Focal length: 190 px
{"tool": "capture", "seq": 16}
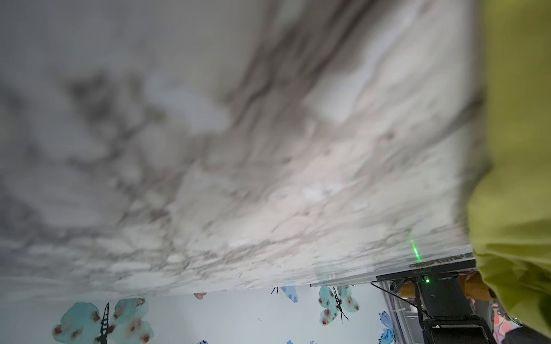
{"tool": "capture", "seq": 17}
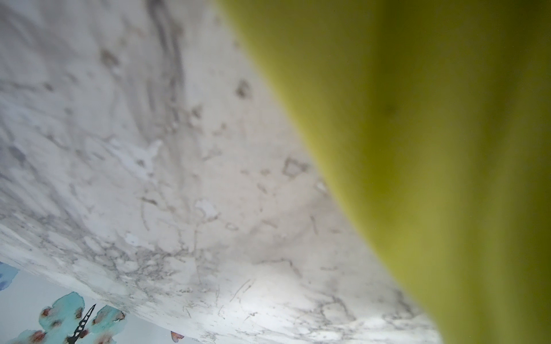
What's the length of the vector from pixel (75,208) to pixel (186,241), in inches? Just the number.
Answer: 2.3
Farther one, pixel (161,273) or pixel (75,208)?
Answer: pixel (161,273)
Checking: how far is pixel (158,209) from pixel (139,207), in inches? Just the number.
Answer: 0.4
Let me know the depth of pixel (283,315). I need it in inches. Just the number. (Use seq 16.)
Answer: 22.0
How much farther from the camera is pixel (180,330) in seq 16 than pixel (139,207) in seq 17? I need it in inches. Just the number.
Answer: 13.7
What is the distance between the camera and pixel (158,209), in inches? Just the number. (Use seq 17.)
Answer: 3.2
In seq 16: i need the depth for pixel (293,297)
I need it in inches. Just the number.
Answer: 23.1
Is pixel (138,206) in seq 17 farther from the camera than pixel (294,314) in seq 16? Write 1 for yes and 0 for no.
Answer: 0
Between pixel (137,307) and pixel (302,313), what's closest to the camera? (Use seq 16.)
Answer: pixel (137,307)
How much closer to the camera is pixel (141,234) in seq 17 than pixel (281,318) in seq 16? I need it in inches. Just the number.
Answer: 17.8
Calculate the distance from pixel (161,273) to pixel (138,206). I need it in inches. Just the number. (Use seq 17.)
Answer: 2.6
